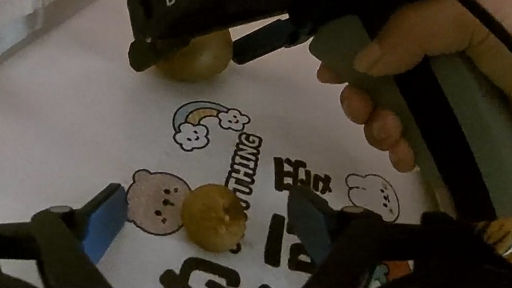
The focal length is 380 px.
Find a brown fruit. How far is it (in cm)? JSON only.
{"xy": [213, 217], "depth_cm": 14.7}
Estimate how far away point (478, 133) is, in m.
0.118
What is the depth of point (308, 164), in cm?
22.1
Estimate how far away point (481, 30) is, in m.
0.106
